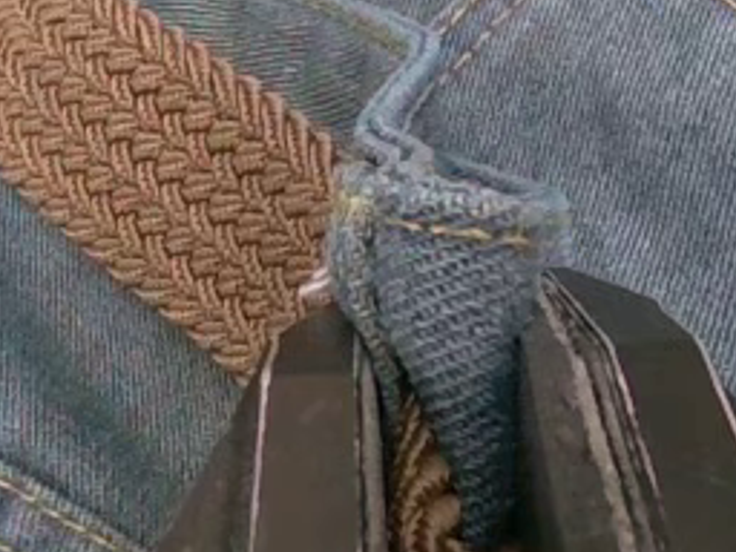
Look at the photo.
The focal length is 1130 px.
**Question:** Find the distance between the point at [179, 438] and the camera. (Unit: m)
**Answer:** approx. 0.122 metres

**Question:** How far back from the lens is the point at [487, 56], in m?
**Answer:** approx. 0.142 metres

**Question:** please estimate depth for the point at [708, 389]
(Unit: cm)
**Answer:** approx. 7.1 centimetres

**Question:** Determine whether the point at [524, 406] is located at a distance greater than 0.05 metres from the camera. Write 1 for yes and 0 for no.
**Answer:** 1

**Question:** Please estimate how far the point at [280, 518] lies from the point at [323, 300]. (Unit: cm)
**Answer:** approx. 2.8 centimetres

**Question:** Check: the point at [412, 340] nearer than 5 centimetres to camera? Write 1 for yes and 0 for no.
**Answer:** 0

